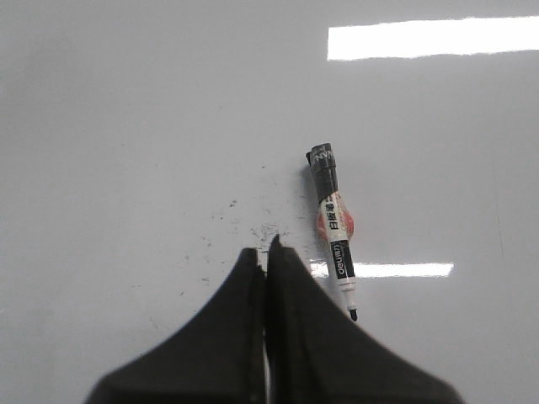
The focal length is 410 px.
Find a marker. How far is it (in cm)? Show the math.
Pixel: (333, 219)
Endpoints: (312, 149), (354, 290)
Size in the image = √((354 - 312)² + (290 - 149)²) = 147 px
Physical size ≈ 11.3 cm
Distance from the camera = focal length × physical size / size in the image = 410 × 11.3 / 147 = 31.5 cm
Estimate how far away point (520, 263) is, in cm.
33.0
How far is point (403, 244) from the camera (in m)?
0.337
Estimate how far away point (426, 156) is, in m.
0.355
